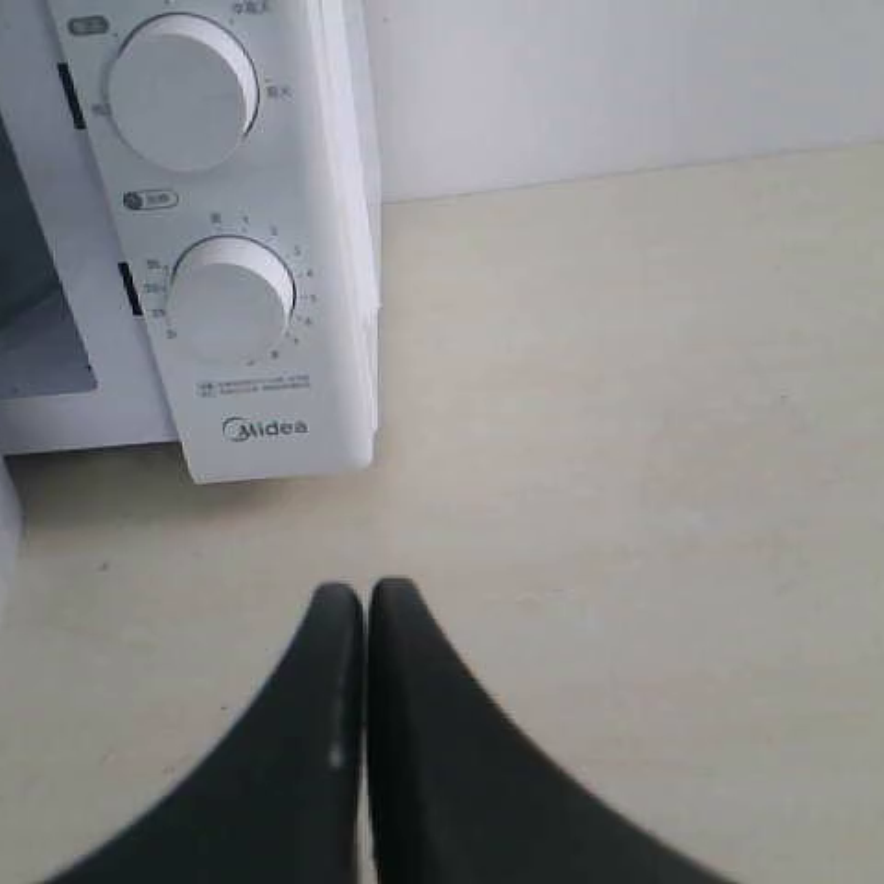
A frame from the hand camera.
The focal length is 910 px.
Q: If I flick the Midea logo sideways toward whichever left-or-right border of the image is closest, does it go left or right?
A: left
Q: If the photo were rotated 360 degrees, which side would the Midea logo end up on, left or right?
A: left
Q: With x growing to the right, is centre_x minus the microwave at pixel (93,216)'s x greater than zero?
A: yes
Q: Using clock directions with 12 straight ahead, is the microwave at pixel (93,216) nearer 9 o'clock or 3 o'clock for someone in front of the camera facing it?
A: 3 o'clock
